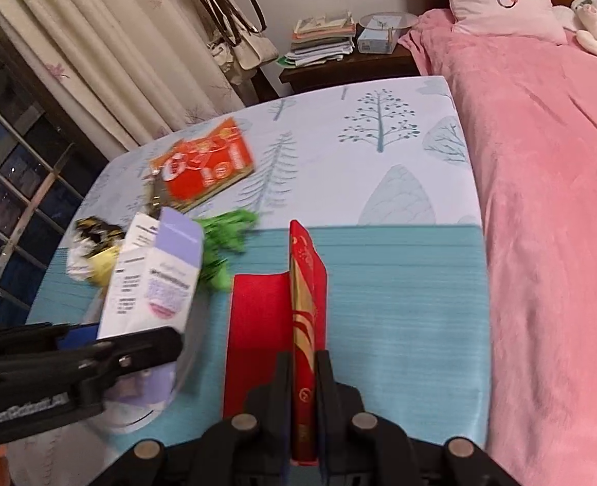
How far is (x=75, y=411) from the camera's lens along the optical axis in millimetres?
68

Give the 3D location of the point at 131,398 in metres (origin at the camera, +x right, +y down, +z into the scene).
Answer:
(-0.090, 0.080, 0.135)

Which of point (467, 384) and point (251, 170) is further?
point (251, 170)

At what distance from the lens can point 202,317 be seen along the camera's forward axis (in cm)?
24.6

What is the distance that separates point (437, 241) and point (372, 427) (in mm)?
167

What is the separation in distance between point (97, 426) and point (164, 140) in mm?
467

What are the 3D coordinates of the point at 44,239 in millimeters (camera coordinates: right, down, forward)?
(-675, -31, 638)

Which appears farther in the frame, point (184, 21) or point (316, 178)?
point (184, 21)

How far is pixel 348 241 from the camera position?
23.6 cm

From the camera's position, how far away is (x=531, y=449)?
19.1 centimetres

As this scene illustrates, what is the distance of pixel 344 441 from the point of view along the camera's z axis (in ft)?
0.22

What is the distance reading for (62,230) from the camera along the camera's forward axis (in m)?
0.69

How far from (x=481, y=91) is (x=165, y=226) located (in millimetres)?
598

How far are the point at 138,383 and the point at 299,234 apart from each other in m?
0.11

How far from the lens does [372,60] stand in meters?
0.82

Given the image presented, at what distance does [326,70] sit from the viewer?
89.0cm

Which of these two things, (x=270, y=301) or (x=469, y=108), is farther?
(x=469, y=108)

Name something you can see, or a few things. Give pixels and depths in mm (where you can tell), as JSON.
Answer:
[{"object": "pink blanket", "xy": [583, 232]}, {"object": "red envelope", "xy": [306, 294], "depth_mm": 110}]
